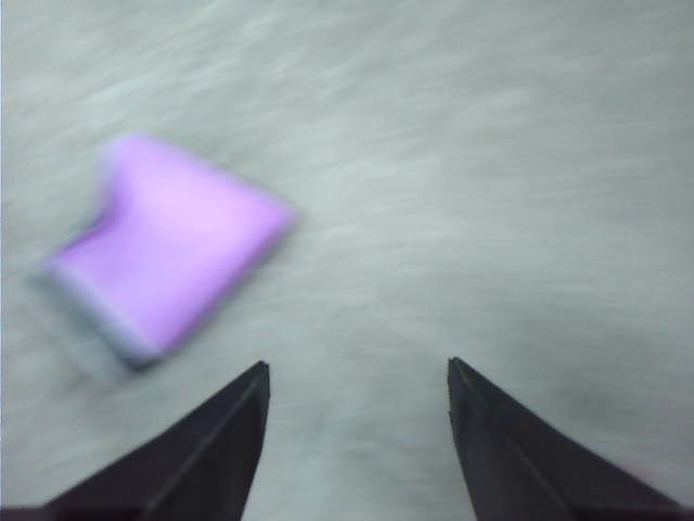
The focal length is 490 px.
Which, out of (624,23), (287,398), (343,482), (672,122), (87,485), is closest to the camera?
(87,485)

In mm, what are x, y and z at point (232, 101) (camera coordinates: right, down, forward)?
(-102, -129, 404)

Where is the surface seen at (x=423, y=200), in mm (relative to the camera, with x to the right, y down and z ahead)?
(43, -38, 318)

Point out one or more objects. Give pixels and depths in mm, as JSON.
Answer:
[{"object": "clothes", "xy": [168, 244], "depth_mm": 318}]

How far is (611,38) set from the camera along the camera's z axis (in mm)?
362

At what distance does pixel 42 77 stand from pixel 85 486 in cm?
52.5

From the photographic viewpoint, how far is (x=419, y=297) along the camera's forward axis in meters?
0.282

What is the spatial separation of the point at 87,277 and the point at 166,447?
0.276 meters

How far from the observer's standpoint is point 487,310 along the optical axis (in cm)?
27.0

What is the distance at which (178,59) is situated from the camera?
44.9 cm

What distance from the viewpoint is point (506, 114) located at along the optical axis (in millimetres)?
342

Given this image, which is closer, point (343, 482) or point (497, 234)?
point (343, 482)

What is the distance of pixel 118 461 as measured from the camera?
0.258 ft

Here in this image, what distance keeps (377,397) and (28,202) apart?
32.0 centimetres

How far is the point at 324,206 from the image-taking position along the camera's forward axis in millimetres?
330

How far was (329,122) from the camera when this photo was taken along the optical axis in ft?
1.219

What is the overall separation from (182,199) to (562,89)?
10.71 inches

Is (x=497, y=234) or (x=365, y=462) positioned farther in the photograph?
(x=497, y=234)
